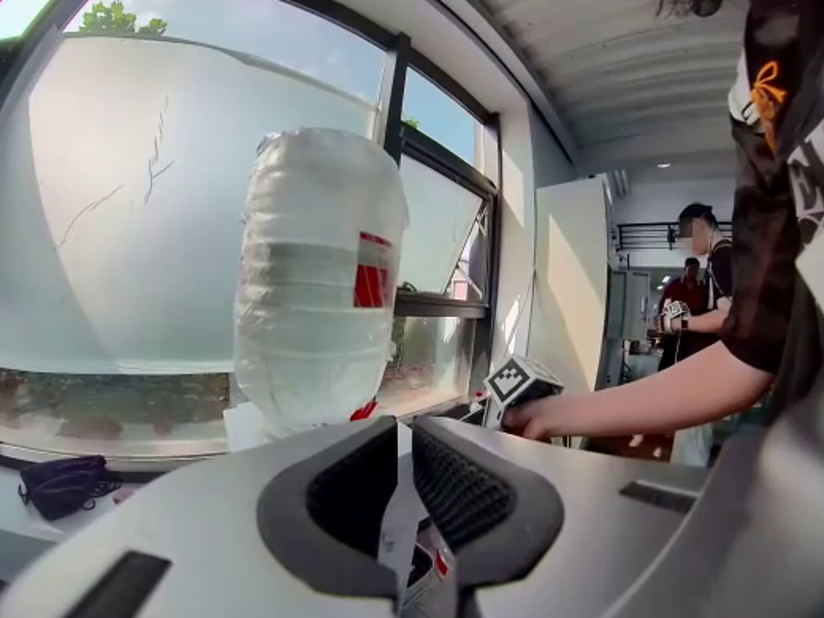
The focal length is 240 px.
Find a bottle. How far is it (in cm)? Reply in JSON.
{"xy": [325, 214], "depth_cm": 28.5}
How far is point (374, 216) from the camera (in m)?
0.326
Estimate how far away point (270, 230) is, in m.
0.274
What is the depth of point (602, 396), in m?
0.237
